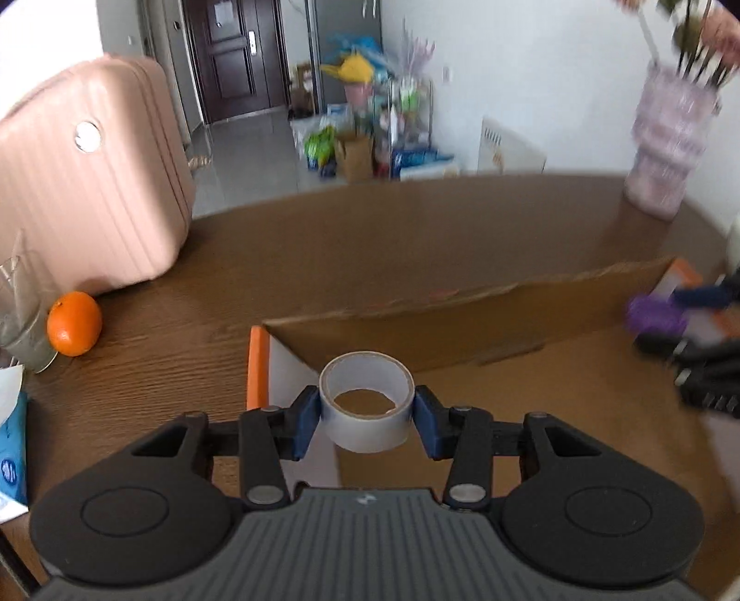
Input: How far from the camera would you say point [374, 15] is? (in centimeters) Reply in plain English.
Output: The camera is 198.3cm from point [374, 15].
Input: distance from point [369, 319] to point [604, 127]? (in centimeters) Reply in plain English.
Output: I'd say 92.1cm.
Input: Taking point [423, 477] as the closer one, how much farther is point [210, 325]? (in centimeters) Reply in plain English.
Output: It's 9.4cm deeper.
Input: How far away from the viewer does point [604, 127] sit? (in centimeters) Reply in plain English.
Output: About 66.2cm.
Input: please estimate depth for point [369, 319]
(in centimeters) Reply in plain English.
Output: Roughly 19.5cm from the viewpoint.
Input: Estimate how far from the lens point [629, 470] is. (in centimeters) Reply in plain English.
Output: The camera is 5.4cm from point [629, 470].
